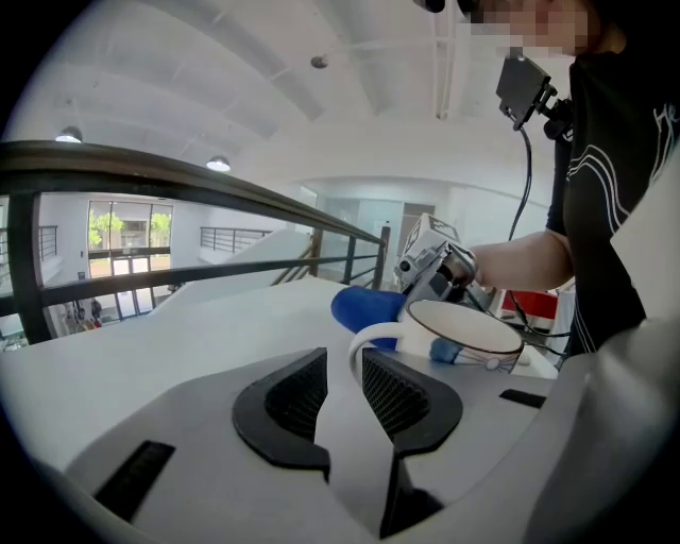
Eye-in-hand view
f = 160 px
Which is closer: the point at (454,208), the point at (298,313)?

Should be the point at (298,313).

Which one's nearer, the point at (318,200) or the point at (293,151)?

Should be the point at (293,151).

Measure how far the point at (298,313) and the point at (283,254) are from each other.

About 2.58 m, straight-line.

Depth estimate for the point at (312,203), please.

Close to 4.93 m.

depth of the point at (283,254)

The camera is 2.65 m from the point at (283,254).

How far is the point at (220,228) from me, looking through this camera?

Approximately 4.86 m.

